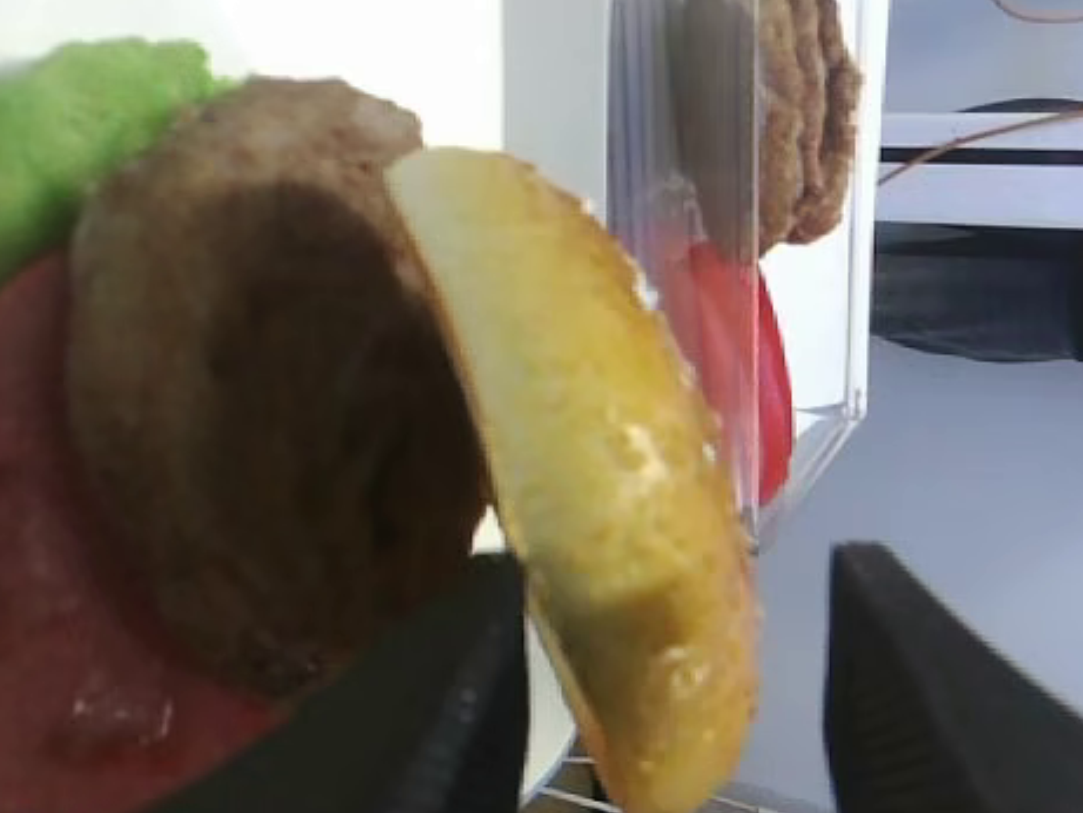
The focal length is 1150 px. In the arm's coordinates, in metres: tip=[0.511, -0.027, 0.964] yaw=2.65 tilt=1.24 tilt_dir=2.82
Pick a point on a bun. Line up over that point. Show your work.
Bun: at (595, 419)
Going straight down, the gripper lands at: (666, 671)
Error right in the picture ≈ 0.000 m
Error up in the picture ≈ 0.027 m
Picture right, in the arm's axes = (cos(yaw), sin(yaw)) = (cos(2.65), sin(2.65)) = (-0.882, 0.472)
Picture up, in the arm's axes = (-sin(yaw), cos(yaw)) = (-0.472, -0.882)
Move = error right * picture right + error up * picture up = 0.000 * (-0.882, 0.472) + 0.027 * (-0.472, -0.882) = (-0.013, -0.024) m
Target = tip + move = (0.511, -0.027) + (-0.013, -0.024) = (0.498, -0.051) m
Distance to move = sqrt((-0.013)^2 + (-0.024)^2) = 0.027 m
Already lined up (within 0.02 m)? 0.027 >= 0.02, so no
